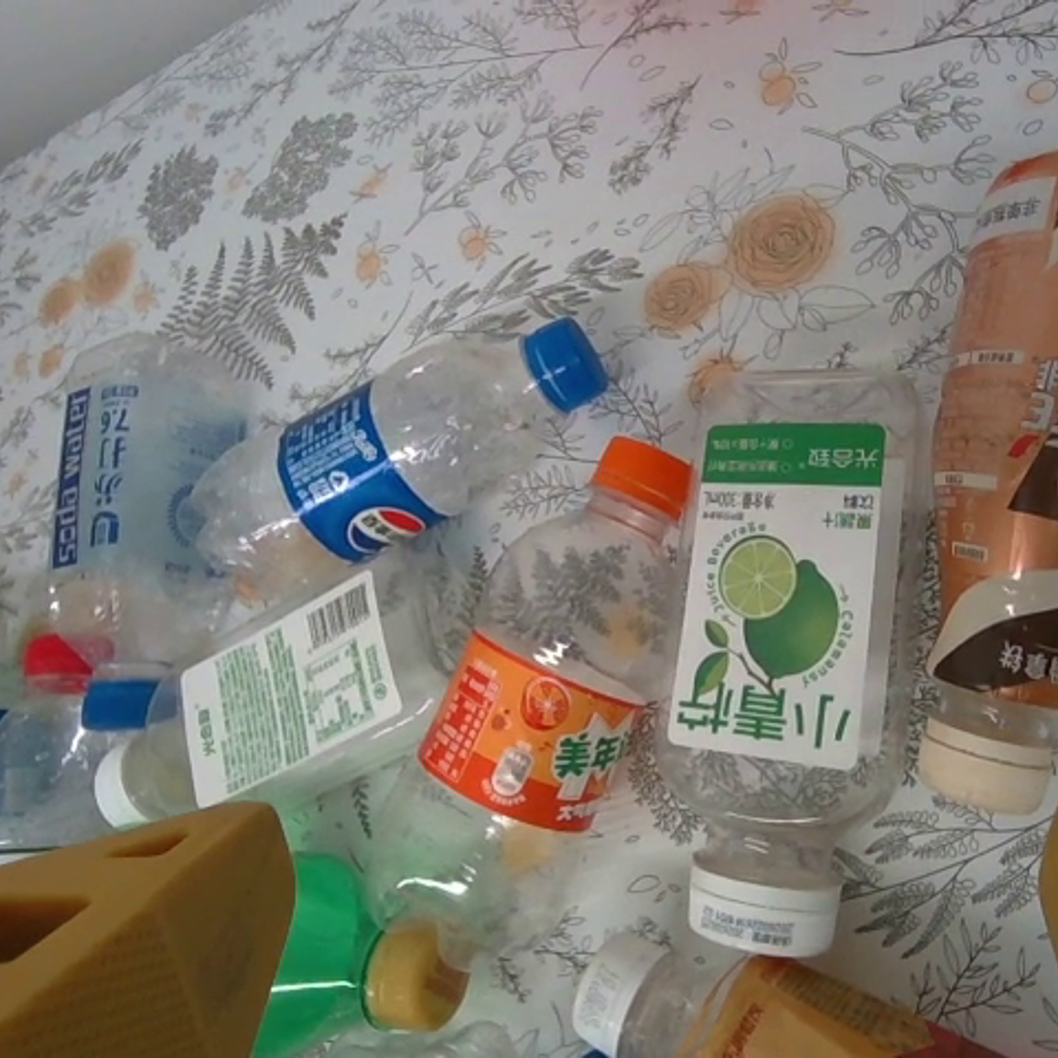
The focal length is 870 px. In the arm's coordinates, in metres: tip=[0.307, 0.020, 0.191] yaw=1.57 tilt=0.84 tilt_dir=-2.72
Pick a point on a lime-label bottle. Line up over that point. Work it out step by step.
Lime-label bottle: pixel (792, 640)
Spot straight below the gripper: (920, 809)
Error right in the image ≈ -0.023 m
Error up in the image ≈ 0.044 m
Image right, in the arm's axes = (cos(yaw), sin(yaw)) = (cos(1.57), sin(1.57)) = (0.001, 1.000)
Image up, in the arm's axes = (-sin(yaw), cos(yaw)) = (-1.000, 0.001)
Move = error right × image right + error up × image up = -0.023 × (0.001, 1.000) + 0.044 × (-1.000, 0.001) = (-0.044, -0.023) m
New position = tip + move = (0.307, 0.020) + (-0.044, -0.023) = (0.263, -0.003) m
Length of the move = √((-0.044)² + (-0.023)²) = 0.050 m
Lined up already (within 0.02 m)? 0.050 ≥ 0.02, so no
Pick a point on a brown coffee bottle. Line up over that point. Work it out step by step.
Brown coffee bottle: pixel (1056, 441)
Spot straight below the gripper: (920, 809)
Error right in the image ≈ 0.047 m
Error up in the image ≈ 0.084 m
Image right, in the arm's axes = (cos(yaw), sin(yaw)) = (cos(1.57), sin(1.57)) = (0.001, 1.000)
Image up, in the arm's axes = (-sin(yaw), cos(yaw)) = (-1.000, 0.001)
Move = error right × image right + error up × image up = 0.047 × (0.001, 1.000) + 0.084 × (-1.000, 0.001) = (-0.084, 0.047) m
New position = tip + move = (0.307, 0.020) + (-0.084, 0.047) = (0.223, 0.067) m
Length of the move = √((-0.084)² + 0.047²) = 0.096 m
Lined up already (within 0.02 m)? 0.096 ≥ 0.02, so no
